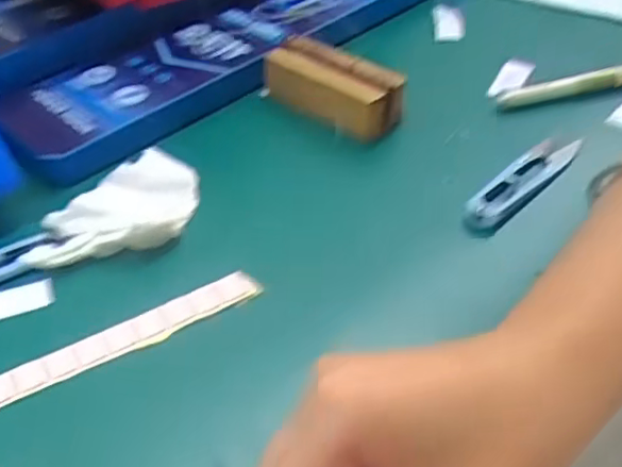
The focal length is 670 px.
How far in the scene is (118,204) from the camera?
1.194 ft

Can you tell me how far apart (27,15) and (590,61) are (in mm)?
460

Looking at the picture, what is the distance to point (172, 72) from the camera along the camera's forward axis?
453 mm

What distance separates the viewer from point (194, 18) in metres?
0.498

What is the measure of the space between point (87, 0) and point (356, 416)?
0.390 meters

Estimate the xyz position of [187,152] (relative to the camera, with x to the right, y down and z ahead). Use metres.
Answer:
(-0.087, -0.056, 0.460)

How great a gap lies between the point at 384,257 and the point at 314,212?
72mm

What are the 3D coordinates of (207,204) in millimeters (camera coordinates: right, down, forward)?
(-80, -22, 501)

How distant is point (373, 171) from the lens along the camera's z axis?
502 mm

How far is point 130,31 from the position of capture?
47.4 centimetres

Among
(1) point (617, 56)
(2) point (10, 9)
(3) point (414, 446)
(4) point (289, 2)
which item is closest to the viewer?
(3) point (414, 446)

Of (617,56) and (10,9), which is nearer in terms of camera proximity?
(10,9)

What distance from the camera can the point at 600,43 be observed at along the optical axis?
599mm

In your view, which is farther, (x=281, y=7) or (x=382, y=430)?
(x=281, y=7)

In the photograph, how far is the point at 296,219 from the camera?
1.701 feet

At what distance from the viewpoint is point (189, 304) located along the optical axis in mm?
326

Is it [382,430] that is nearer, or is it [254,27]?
[382,430]

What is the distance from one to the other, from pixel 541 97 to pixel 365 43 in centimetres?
14.2

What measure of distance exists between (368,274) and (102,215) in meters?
0.255

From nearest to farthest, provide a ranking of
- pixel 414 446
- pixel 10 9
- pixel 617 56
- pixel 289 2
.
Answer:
pixel 414 446 → pixel 10 9 → pixel 289 2 → pixel 617 56

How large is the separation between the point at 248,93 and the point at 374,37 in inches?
5.03

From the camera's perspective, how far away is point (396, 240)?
0.538 metres

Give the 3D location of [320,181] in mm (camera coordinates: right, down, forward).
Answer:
(5, -38, 500)
